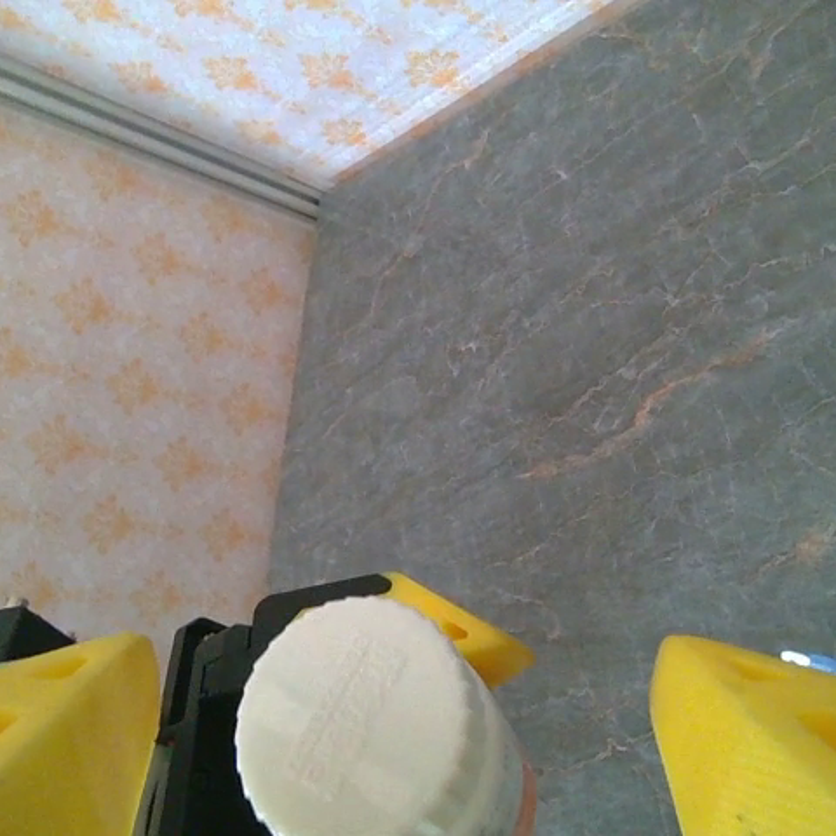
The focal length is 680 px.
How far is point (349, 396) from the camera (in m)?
0.66
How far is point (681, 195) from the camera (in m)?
0.40
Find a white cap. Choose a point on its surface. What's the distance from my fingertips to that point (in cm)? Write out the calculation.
Where the fingertips would meet: at (406, 668), depth ~ 9.3 cm
White cap: at (359, 739), depth ~ 10.8 cm
Ahead = object depth - fingertip depth = 10.8 - 9.3 = 1.5 cm
Right of the fingertips ~ -0.7 cm
Down from the fingertips ~ 1.7 cm
Distance = sqrt(ahead**2 + right**2 + down**2) = sqrt(1.5**2 + (-0.7)**2 + 1.7**2) = 2.4 cm
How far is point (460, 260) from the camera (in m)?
0.55
